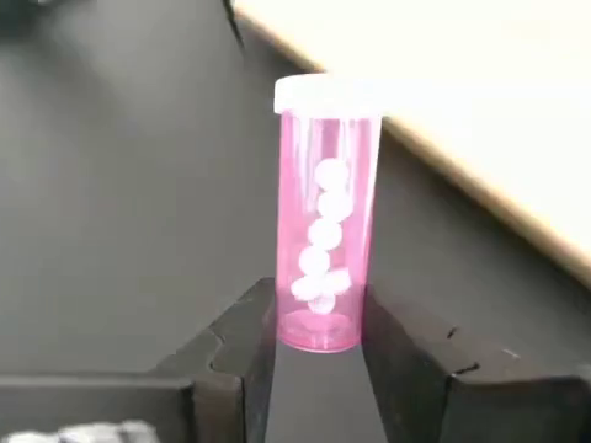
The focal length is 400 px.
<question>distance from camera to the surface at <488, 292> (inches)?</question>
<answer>8.7 in.</answer>
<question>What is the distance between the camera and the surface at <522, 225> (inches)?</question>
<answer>8.6 in.</answer>
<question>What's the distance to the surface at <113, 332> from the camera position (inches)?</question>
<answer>9.8 in.</answer>
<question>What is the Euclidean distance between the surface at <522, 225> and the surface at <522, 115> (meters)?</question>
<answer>0.059 m.</answer>
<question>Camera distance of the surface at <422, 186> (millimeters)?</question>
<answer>257 mm.</answer>
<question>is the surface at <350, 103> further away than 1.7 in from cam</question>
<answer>Yes.</answer>
